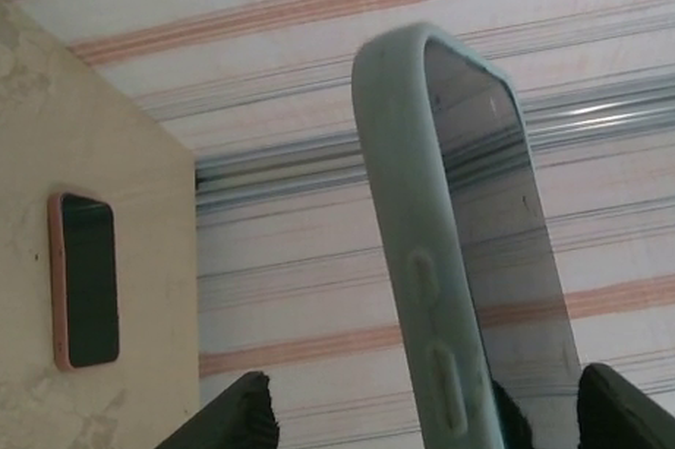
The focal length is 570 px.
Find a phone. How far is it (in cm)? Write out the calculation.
Position in the image: (85, 300)
Opposite edges: (80, 195), (87, 366)
Span in the image = √((87 − 80)² + (366 − 195)²) = 171 px
Real span ≈ 14.6 cm
Distance from the camera = focal length × real span / span in the image = 570 × 14.6 / 171 = 48.7 cm
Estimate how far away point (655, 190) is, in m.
0.769
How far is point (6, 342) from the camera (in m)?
0.404
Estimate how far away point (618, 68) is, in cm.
71.8
